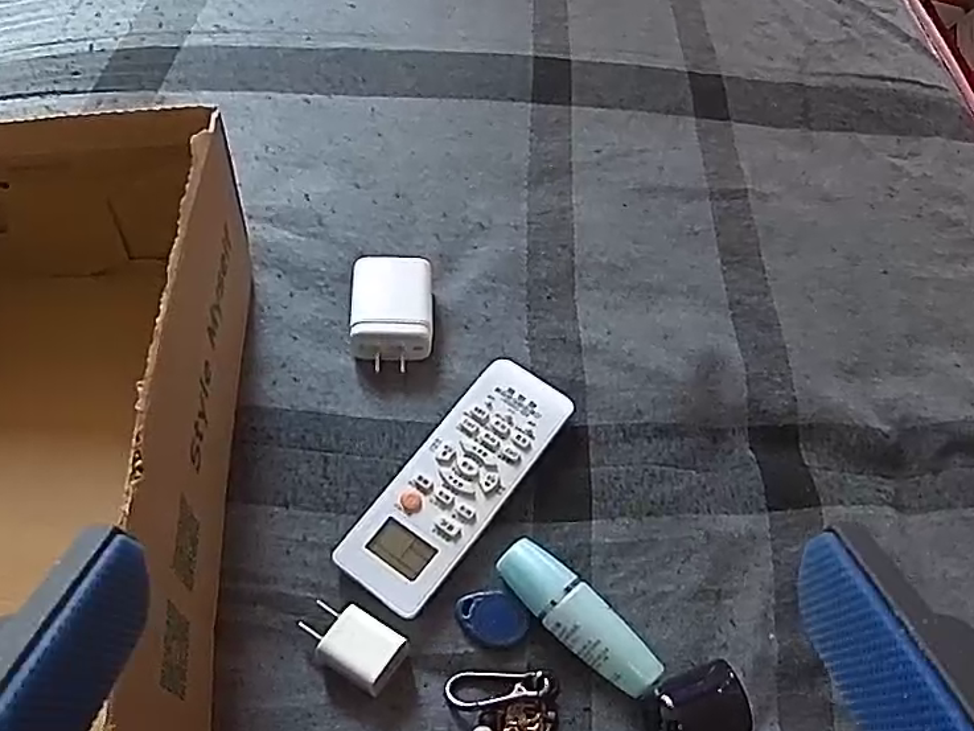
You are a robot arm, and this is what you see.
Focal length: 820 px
Which way would a fan aimed from the white remote at the dark cap at (702, 710) push the air, right or left as seen by the camera?
Right.
If you cropped rows off the top of the photo one at a time, which of the white remote or the dark cap at (702, 710) would disappear first?
The white remote.
If this photo were rotated 360 degrees, which side would the empty open cardboard box at (192, 440) be on, left or right?
Left.
Which side should I shove the empty open cardboard box at (192, 440) from, right or left, so it slides out of the frame across the closer side edge?
Right.
After turning the printed photo 360 degrees, which side of the dark cap at (702, 710) is the white remote on, right or left?
Left.
